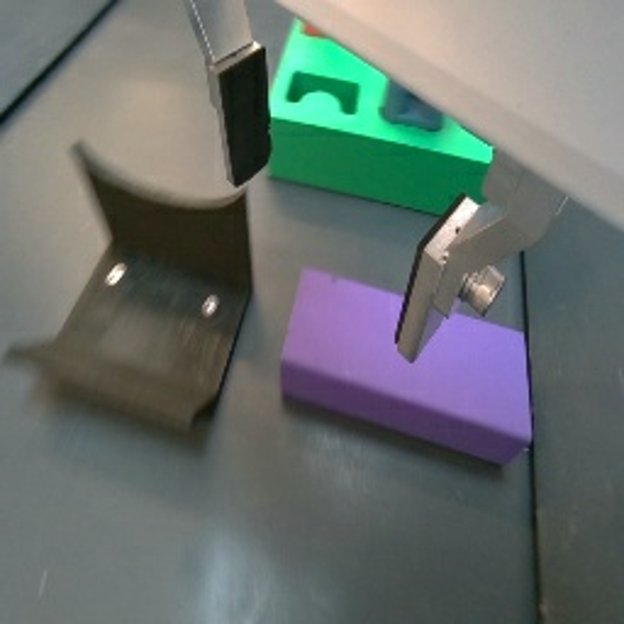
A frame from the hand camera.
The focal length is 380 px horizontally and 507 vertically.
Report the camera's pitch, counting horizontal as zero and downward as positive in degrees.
55°
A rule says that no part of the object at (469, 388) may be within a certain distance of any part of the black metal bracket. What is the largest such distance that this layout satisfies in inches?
1.5 inches
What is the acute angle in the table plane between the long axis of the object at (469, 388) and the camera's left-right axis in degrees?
14°
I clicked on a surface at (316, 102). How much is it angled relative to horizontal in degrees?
1°
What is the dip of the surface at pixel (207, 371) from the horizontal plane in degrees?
1°
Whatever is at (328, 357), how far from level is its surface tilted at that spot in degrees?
1°
